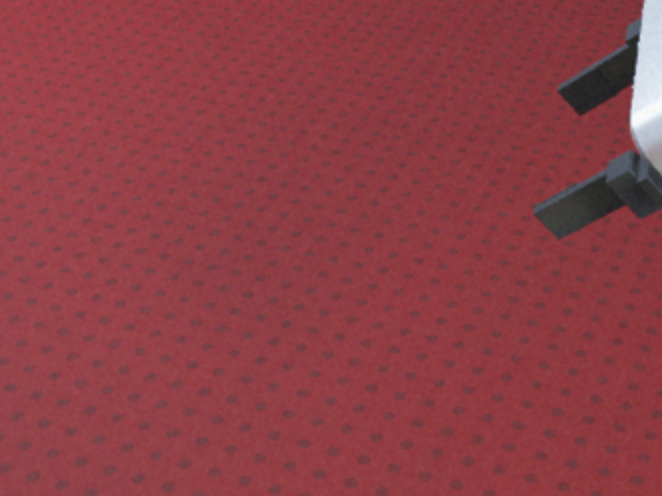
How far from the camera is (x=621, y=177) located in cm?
48.4

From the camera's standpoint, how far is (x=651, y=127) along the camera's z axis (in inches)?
18.51

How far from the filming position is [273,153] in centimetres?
111.8

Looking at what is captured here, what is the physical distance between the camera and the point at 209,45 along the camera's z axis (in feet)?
4.287

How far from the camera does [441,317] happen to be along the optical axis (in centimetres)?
90.9
